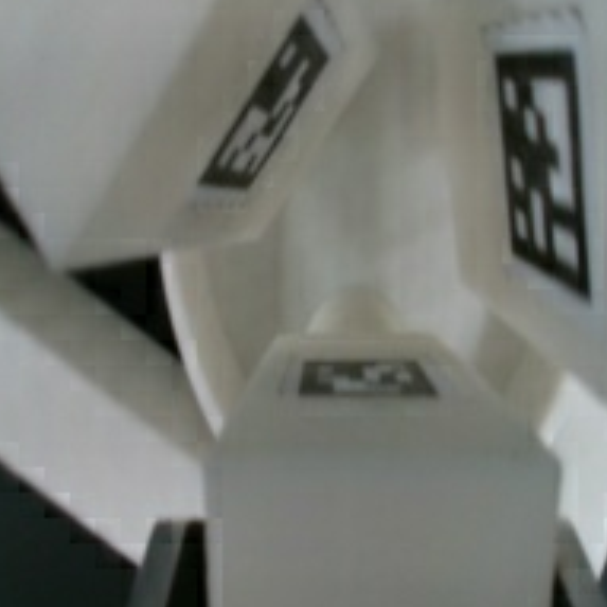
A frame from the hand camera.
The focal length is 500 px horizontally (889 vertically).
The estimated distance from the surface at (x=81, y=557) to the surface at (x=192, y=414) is 5.1 cm.
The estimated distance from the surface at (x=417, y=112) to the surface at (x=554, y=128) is 5.7 cm.
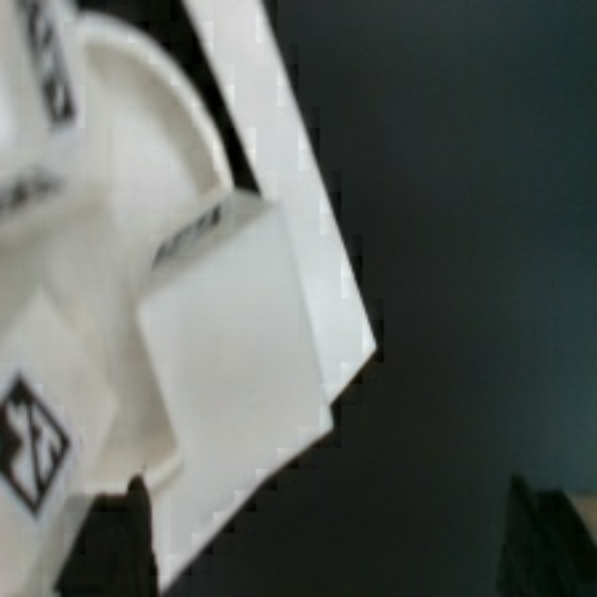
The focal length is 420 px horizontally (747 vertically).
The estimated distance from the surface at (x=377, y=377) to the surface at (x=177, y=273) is 13.0 cm.
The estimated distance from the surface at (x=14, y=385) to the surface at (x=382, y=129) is 14.6 cm.
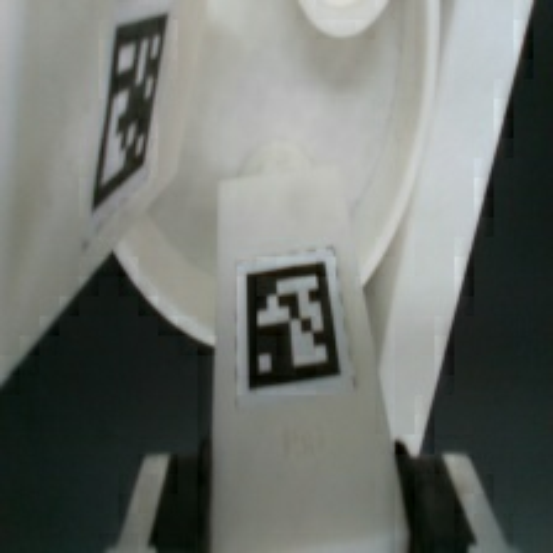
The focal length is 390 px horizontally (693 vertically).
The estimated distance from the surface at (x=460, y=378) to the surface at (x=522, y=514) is 5.9 cm.
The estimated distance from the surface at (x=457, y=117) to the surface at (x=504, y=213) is 5.4 cm.
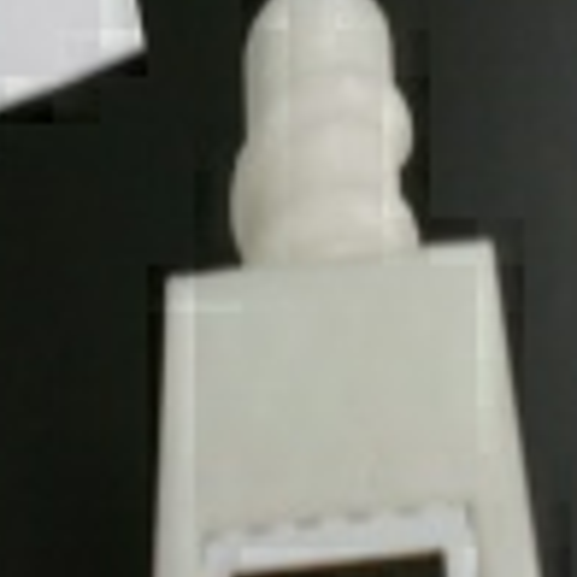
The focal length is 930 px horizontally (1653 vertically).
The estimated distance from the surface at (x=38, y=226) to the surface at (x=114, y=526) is 4.1 cm.
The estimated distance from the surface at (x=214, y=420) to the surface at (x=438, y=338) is 2.3 cm.
